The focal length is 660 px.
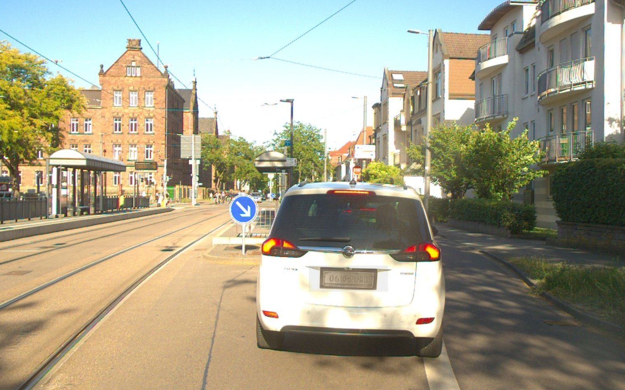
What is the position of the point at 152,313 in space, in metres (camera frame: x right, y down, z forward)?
(-2.02, 1.44, 8.41)

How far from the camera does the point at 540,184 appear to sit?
102ft

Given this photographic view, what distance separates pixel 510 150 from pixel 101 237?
17.4m

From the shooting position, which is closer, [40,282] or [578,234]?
[40,282]

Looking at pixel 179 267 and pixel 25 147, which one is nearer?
pixel 179 267

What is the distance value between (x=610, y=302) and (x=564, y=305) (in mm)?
1017

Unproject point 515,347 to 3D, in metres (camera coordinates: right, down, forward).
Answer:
(2.12, 1.52, 6.86)

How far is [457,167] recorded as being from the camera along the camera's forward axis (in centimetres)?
3505

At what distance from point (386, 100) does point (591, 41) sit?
42.8m

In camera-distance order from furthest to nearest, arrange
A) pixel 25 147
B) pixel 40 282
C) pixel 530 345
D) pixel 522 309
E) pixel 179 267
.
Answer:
pixel 25 147
pixel 179 267
pixel 40 282
pixel 522 309
pixel 530 345

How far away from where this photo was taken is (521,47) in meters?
33.7

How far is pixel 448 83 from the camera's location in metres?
49.7

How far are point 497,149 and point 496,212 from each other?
164 inches

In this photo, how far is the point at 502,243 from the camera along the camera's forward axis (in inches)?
825

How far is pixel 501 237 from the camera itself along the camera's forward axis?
23398mm

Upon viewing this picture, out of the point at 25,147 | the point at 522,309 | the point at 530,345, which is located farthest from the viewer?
the point at 25,147

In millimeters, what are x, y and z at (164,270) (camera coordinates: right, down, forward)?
(-2937, 1426, 13124)

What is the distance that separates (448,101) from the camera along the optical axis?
49639 millimetres

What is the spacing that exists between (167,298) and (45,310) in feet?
5.60

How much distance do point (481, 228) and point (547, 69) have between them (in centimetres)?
863

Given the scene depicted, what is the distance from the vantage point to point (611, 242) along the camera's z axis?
16245 mm

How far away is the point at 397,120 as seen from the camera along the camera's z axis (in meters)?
65.7

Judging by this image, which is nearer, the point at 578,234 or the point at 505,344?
the point at 505,344
